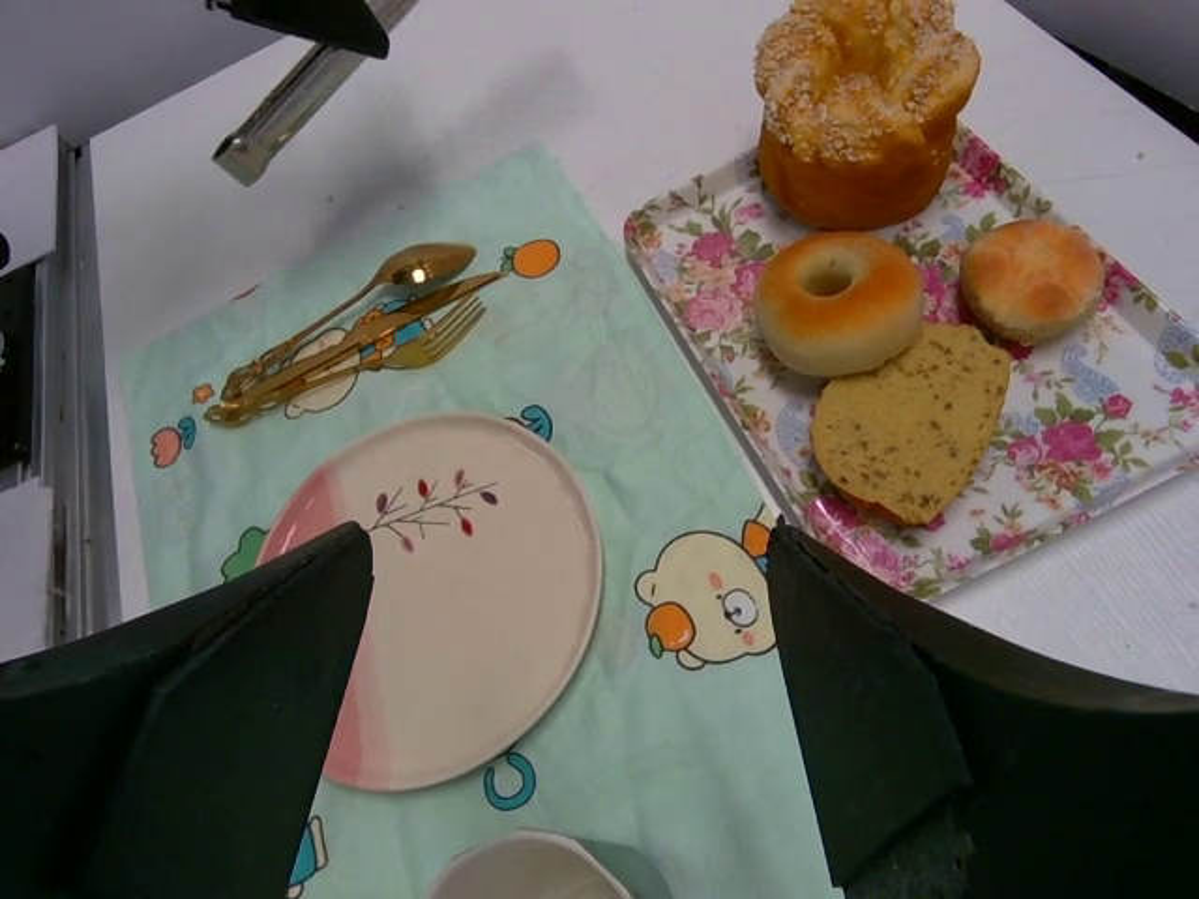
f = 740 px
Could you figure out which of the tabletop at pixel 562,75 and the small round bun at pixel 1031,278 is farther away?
It would be the tabletop.
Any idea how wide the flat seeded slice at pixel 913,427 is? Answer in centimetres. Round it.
I'd say 7 cm.
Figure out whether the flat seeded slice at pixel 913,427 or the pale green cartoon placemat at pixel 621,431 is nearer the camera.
The flat seeded slice is nearer.
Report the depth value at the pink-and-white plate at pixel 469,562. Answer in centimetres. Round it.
Its depth is about 40 cm.
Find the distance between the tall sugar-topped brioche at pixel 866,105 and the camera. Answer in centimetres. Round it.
About 37 cm.
